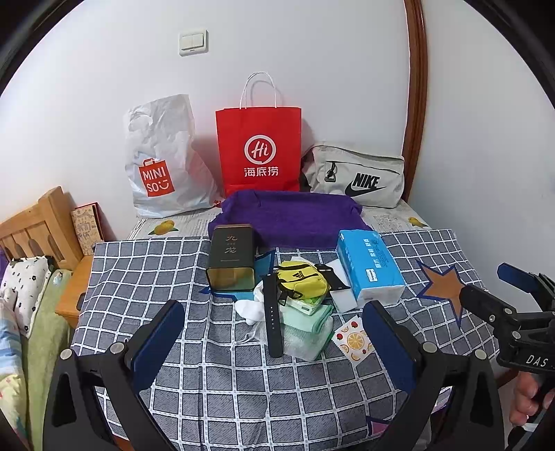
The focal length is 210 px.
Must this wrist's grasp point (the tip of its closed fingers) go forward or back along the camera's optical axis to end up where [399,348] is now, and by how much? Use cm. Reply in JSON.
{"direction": "back", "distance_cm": 6.5}

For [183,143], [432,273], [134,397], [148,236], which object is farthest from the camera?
[148,236]

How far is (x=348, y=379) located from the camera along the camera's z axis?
237mm

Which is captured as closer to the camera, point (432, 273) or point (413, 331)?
point (413, 331)

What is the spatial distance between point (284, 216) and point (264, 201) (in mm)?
90

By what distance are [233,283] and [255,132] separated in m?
0.395

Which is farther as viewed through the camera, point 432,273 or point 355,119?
point 355,119

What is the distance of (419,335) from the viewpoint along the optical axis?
256 mm

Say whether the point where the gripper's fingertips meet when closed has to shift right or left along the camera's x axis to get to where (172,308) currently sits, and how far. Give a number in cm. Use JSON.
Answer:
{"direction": "left", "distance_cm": 4.8}

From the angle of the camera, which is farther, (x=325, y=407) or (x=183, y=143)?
(x=183, y=143)

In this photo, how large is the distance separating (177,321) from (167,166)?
0.468m

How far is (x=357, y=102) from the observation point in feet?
1.946

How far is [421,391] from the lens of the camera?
0.042 metres

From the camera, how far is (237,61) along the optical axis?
472mm

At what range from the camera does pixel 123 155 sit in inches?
22.39

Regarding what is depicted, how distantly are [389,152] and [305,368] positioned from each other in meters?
0.830

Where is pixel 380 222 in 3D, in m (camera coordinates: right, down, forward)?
(0.304, -0.052, 0.554)

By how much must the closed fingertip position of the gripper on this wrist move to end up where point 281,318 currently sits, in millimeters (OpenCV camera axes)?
(11, 82, 176)

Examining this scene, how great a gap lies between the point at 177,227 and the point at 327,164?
18.24 inches

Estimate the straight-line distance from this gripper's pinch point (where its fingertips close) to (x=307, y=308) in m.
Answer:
0.190

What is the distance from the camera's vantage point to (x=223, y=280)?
0.348 metres

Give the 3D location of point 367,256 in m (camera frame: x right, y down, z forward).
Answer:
(0.165, 0.027, 0.352)

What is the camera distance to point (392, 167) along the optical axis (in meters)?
0.592

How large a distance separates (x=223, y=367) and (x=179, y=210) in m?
0.440

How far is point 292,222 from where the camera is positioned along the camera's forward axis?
532mm

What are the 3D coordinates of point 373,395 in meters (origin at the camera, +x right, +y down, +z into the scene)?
(0.134, 0.207, 0.207)

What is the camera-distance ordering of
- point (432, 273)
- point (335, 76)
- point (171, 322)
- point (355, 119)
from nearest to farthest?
point (171, 322) → point (432, 273) → point (335, 76) → point (355, 119)
